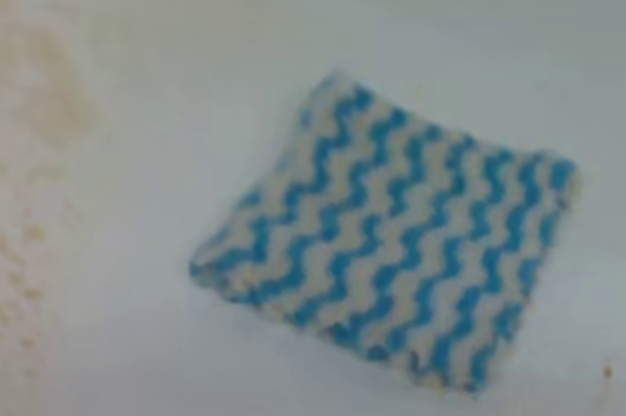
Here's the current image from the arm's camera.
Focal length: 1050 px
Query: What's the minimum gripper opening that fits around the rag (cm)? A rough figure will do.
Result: about 10cm
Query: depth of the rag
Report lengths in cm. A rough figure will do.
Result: about 34cm
